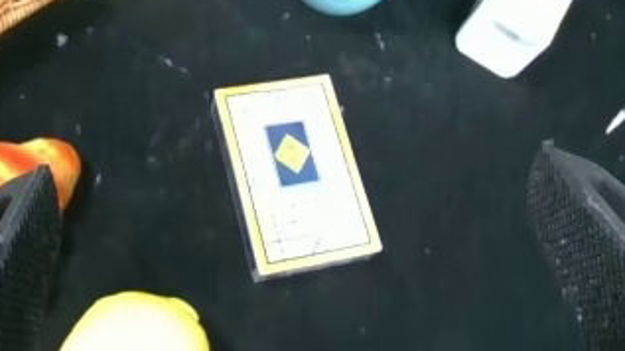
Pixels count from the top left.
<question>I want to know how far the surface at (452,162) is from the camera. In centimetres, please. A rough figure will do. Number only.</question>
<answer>36</answer>
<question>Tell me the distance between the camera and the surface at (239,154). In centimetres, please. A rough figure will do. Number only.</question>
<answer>31</answer>
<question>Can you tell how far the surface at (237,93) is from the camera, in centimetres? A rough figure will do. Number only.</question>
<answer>32</answer>
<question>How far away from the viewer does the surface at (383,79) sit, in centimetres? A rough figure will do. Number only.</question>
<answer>37</answer>
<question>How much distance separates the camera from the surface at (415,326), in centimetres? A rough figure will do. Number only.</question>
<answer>32</answer>
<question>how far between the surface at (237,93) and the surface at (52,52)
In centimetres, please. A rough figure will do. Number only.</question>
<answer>10</answer>
